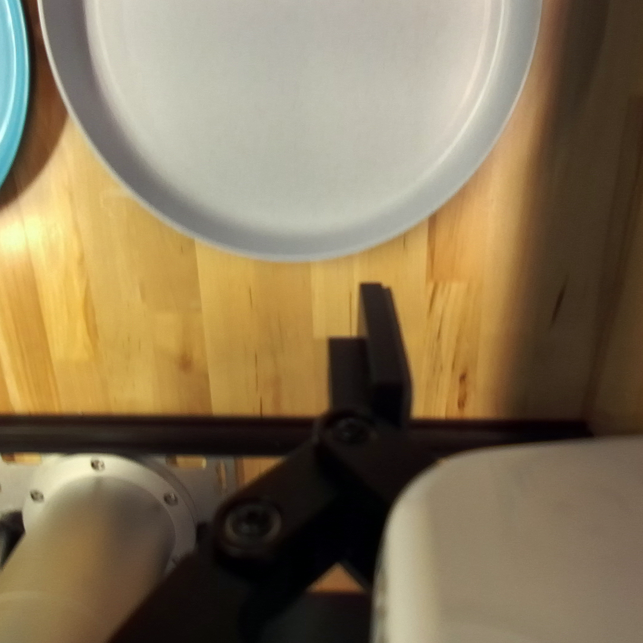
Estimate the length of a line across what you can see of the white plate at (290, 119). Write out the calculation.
Actual span ≈ 22.4 cm
Edge pixels: (83, 130), (501, 130)
Span in the image = 501 − 83 = 418 px
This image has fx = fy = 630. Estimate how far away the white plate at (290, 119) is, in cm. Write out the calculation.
Depth = focal length × actual span / span in the image = 630 × 22.4 / 418 = 33.8 cm
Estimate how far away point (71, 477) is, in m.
0.451
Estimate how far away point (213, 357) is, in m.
0.417
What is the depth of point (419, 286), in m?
0.390
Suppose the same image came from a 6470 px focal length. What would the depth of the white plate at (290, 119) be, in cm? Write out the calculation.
Depth = focal length × actual span / span in the image = 6470 × 22.4 / 418 = 346.7 cm
